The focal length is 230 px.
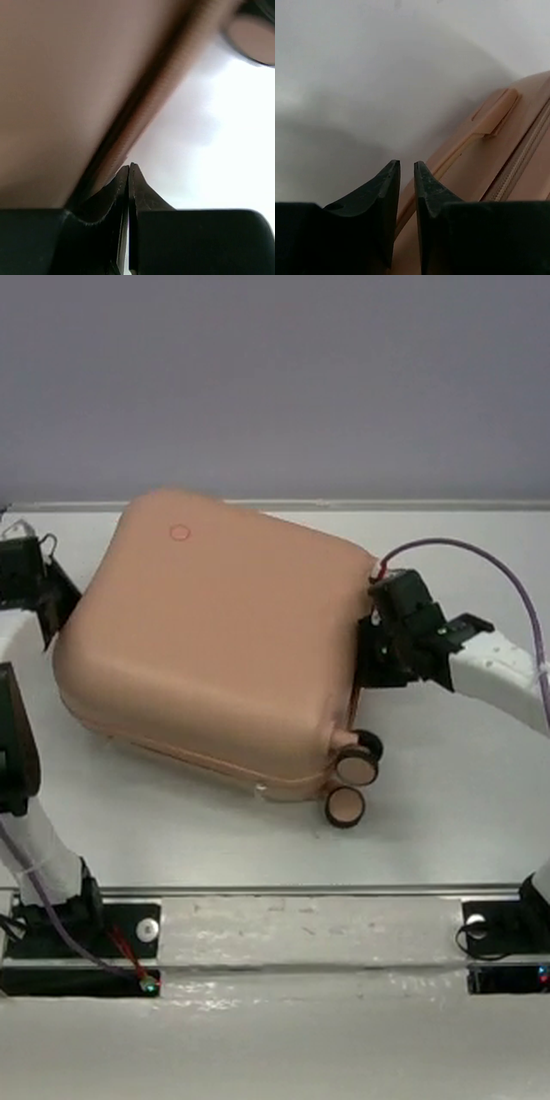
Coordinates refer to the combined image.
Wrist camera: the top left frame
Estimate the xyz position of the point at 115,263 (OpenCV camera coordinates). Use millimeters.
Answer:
(-6, 37, 65)

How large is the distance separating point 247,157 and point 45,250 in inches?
8.06

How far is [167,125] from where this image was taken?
8.14 inches

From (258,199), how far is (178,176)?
7.7 cm

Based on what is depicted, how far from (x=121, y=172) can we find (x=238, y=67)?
0.129 metres

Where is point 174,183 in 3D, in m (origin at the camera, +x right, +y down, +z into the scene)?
(0.037, 0.046, 0.225)

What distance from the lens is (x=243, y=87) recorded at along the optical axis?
0.603 ft

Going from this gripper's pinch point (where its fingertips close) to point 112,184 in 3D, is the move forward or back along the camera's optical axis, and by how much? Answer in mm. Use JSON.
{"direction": "back", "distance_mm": 44}

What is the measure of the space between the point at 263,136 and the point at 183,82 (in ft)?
0.272

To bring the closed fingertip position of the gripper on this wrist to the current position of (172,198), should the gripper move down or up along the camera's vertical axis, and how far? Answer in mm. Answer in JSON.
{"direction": "down", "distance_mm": 42}

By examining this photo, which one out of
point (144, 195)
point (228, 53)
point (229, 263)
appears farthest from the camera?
point (228, 53)

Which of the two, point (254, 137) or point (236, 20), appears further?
point (254, 137)

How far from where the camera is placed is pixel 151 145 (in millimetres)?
216

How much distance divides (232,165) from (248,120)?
0.043 meters

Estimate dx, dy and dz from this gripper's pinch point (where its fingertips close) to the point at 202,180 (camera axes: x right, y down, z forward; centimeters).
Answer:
(6.7, 2.1, 6.9)

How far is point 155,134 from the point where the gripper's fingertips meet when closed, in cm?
7.0

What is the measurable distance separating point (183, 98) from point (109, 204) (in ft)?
0.449

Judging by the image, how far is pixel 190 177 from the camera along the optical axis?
0.220 meters

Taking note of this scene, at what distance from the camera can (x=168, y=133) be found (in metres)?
0.209

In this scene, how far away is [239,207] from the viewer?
218 millimetres

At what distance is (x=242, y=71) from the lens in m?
0.180

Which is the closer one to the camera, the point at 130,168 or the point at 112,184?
the point at 112,184

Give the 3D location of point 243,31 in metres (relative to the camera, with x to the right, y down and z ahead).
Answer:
(0.073, -0.073, 0.155)

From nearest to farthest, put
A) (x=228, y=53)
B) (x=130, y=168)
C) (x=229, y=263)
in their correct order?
(x=229, y=263) < (x=130, y=168) < (x=228, y=53)

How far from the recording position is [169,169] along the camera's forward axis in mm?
221

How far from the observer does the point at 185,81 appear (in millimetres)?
191

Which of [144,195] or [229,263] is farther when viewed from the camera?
[144,195]
